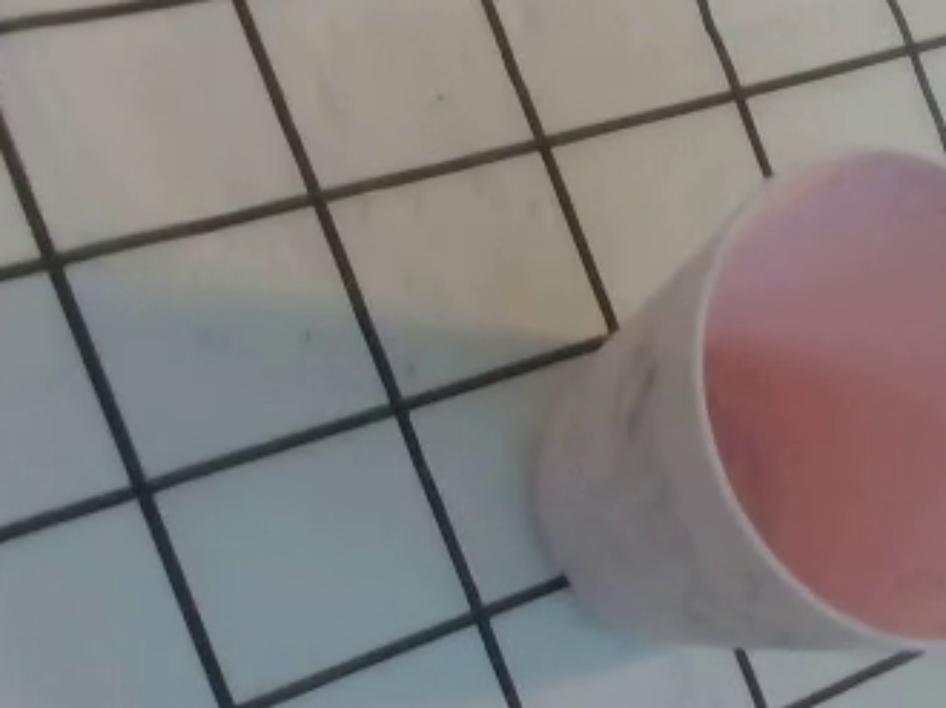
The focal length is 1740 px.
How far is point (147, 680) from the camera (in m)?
0.305
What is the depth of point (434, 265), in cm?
34.5
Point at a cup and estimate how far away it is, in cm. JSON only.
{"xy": [841, 442], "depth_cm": 34.6}
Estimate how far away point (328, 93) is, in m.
0.342
